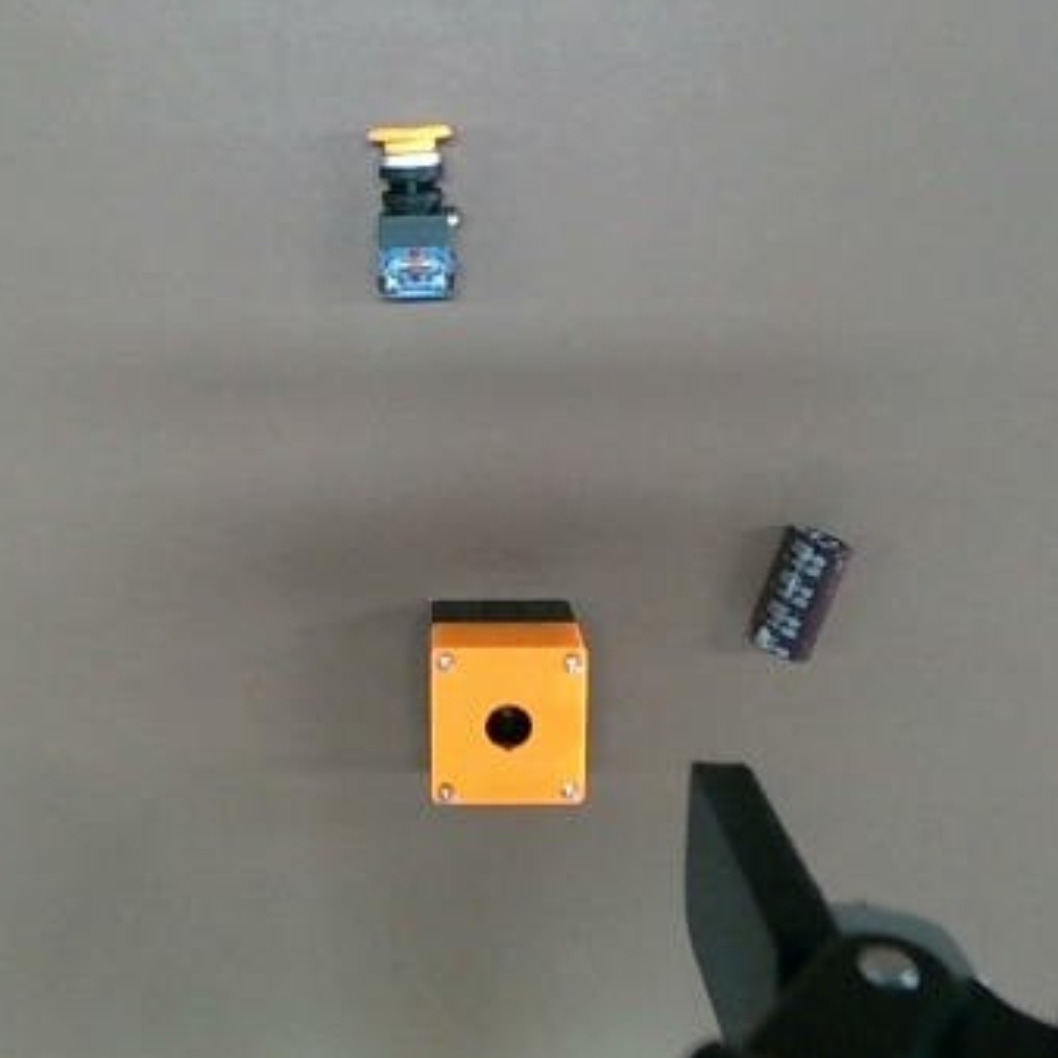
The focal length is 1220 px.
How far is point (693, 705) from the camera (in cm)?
62.3
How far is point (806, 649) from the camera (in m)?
0.588
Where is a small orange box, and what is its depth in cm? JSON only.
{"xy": [511, 662], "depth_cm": 55.5}
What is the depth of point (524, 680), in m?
0.556
